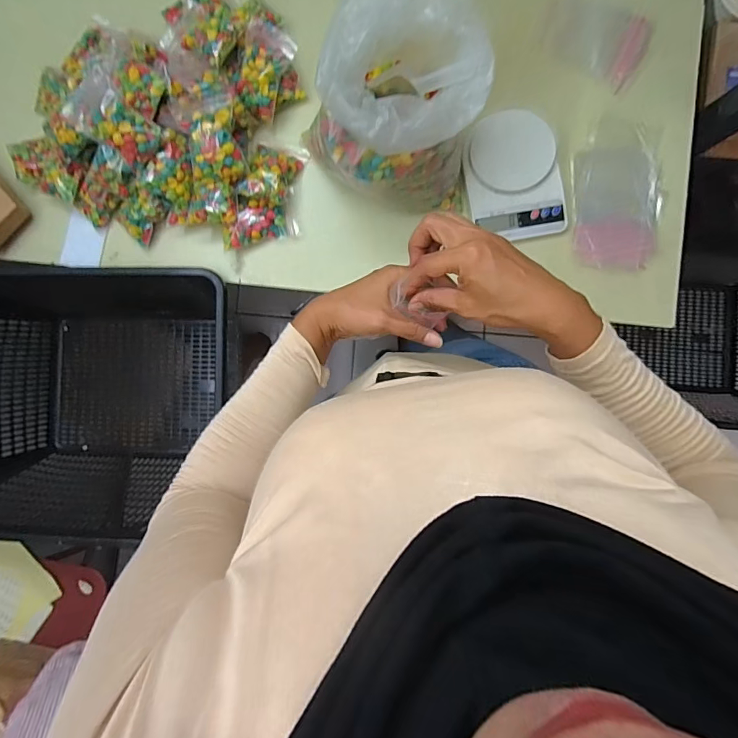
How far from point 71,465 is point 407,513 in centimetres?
98.2

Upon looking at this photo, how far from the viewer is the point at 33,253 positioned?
0.676 m

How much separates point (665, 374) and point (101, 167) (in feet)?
5.209

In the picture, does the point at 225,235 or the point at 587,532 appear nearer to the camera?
the point at 587,532

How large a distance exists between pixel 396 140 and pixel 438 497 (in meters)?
0.365

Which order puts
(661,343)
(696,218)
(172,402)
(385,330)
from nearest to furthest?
1. (385,330)
2. (172,402)
3. (696,218)
4. (661,343)

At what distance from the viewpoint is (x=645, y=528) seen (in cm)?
22.6

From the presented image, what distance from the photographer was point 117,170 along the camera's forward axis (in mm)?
586

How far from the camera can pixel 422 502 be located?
0.249 meters

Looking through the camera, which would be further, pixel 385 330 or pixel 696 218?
pixel 696 218

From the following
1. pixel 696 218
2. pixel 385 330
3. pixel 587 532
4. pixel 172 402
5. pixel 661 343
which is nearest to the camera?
pixel 587 532

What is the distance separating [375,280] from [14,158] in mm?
665

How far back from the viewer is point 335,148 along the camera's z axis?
50.5 centimetres

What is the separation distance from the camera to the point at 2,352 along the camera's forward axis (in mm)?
836

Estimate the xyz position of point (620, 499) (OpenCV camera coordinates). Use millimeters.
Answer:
(123, 62, 241)

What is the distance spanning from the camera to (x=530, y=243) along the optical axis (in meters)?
0.669

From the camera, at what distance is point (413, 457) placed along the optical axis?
0.879ft

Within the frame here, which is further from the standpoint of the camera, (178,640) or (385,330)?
(385,330)

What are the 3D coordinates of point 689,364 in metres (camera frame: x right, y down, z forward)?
(0.936, -0.027, 1.408)

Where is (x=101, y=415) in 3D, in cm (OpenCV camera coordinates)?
(-62.6, 10.3, 97.8)

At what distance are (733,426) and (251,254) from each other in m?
1.255

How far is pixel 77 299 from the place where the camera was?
960mm

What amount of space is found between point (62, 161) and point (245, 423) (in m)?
0.538
